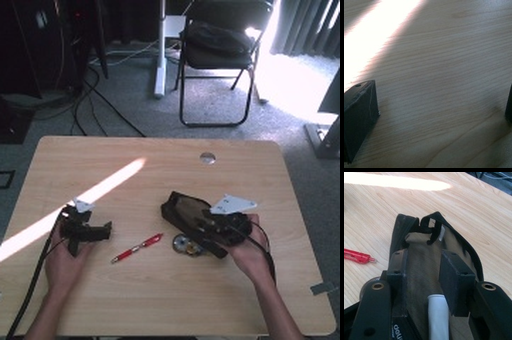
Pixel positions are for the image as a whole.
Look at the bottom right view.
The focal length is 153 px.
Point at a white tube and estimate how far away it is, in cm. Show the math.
Pixel: (437, 315)
Opposite edges: (428, 317), (448, 316)
Size in the image = √((448 − 428)² + (317 − 316)²) = 20 px
Actual size ≈ 2.4 cm
Distance from the camera = focal length × actual size ÷ size in the image = 153 × 2.4 ÷ 20 = 18.4 cm
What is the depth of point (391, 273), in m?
0.077
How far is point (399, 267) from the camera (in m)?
0.082
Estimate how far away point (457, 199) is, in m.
0.341
